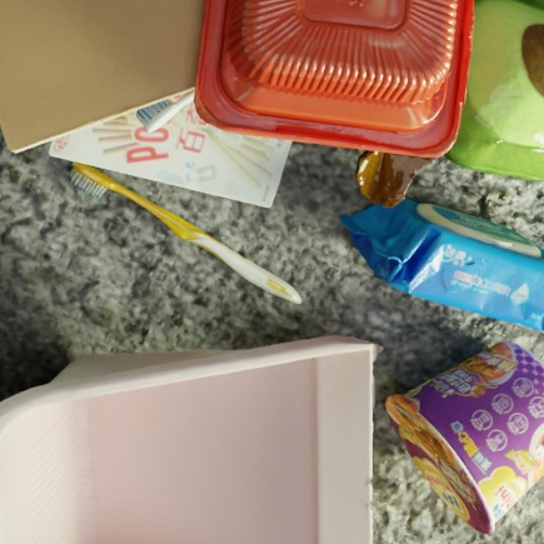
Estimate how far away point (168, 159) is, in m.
0.74
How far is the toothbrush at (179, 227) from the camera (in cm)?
77.6
